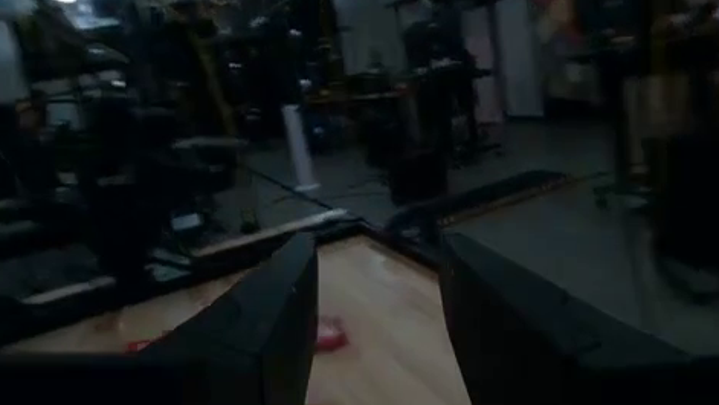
Input: remaining fingertip advance to the red packet at 330,335? A rough figure will do. Reply in plain English.
Output: Approx. 13 inches.
Input: What is the two-direction offset between the gripper axis and the red packet at 330,335? A rough figure will do. Reply in plain English.
Output: Shift it 1 inch left and 11 inches down.
